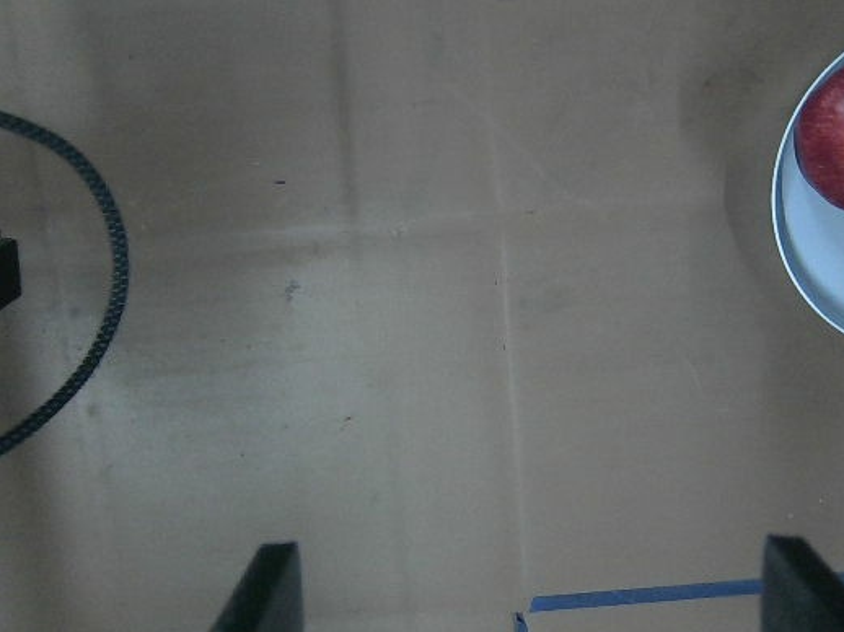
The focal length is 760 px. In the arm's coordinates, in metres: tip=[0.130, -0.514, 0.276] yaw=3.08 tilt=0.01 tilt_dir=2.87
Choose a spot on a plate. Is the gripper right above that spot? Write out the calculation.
Plate: at (817, 235)
Spot straight below the gripper: (490, 336)
Error right in the picture ≈ 0.182 m
Error up in the picture ≈ 0.055 m
Picture right, in the arm's axes = (cos(yaw), sin(yaw)) = (cos(3.08), sin(3.08)) = (-0.998, 0.062)
Picture up, in the arm's axes = (-sin(yaw), cos(yaw)) = (-0.062, -0.998)
Move = error right × picture right + error up × picture up = 0.182 × (-0.998, 0.062) + 0.055 × (-0.062, -0.998) = (-0.185, -0.044) m
Goal = tip + move = (0.130, -0.514) + (-0.185, -0.044) = (-0.055, -0.558) m
Length of the move = √((-0.185)² + (-0.044)²) = 0.190 m
Lined up (within 0.02 m)? 0.190 ≥ 0.02, so no
